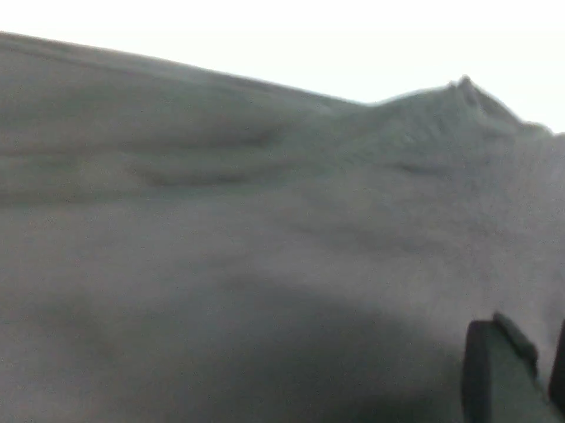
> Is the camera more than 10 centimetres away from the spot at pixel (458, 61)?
Yes.
